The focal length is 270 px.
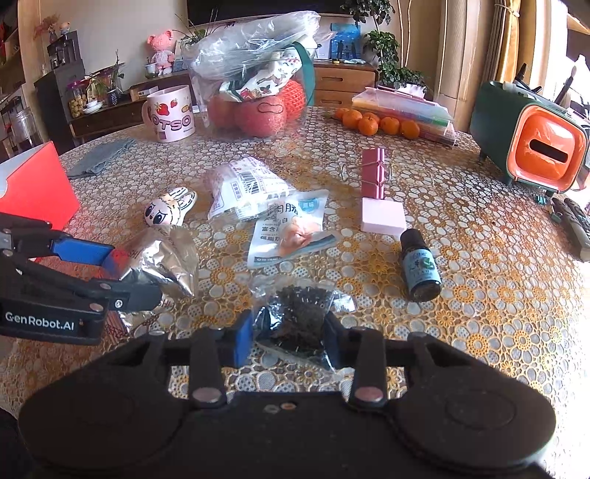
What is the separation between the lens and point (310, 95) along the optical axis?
324mm

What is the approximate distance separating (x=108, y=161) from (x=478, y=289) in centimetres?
57.4

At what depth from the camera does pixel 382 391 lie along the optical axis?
5.7 cm

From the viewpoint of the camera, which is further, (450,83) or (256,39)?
(450,83)

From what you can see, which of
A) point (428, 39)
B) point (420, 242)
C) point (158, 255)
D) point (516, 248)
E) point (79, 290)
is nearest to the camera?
point (79, 290)

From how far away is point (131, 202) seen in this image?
0.986 feet

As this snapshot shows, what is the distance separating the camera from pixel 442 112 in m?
0.410

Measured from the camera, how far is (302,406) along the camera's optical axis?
5.4 cm

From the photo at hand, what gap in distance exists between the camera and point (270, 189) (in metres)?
0.233

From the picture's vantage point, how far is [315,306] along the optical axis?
0.444 ft

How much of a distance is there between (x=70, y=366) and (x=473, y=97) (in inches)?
73.14

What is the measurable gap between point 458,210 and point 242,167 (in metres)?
0.241

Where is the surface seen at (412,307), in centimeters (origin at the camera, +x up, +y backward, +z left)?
(-4.1, -18.5, -9.0)

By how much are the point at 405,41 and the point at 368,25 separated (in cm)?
25.5

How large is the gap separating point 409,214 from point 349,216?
6.6 centimetres

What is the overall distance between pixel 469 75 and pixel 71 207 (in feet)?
5.865

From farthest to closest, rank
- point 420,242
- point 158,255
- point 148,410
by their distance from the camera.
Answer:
1. point 420,242
2. point 158,255
3. point 148,410

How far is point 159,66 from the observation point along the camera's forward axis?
1.570 m

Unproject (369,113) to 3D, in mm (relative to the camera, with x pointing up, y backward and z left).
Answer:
(245, -429, -141)

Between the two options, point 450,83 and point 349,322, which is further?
point 450,83

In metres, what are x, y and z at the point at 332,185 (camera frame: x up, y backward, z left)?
(0.075, -0.304, -0.048)

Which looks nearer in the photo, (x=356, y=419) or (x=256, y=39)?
(x=356, y=419)

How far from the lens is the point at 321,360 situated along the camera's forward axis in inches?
4.93
